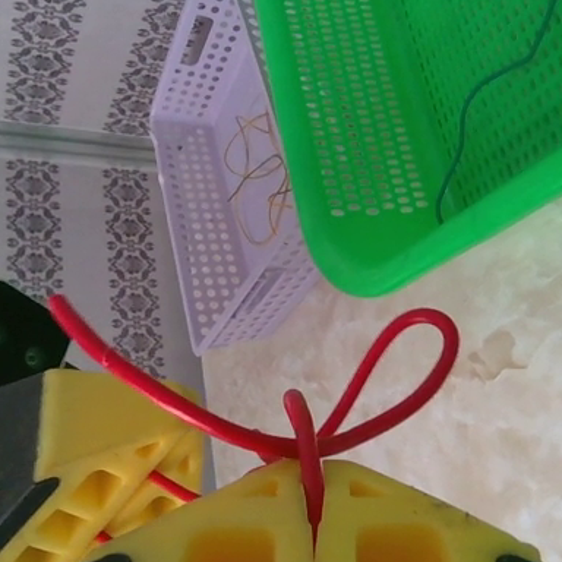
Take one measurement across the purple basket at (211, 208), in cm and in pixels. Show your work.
Physical span ≈ 35.9 cm
Opposite edges: (186, 0), (260, 336)
Span in the image = √((260 - 186)² + (336 - 0)²) = 344 px
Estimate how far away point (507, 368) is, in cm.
34.5
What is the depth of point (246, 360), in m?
0.669
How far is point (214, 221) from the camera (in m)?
0.671
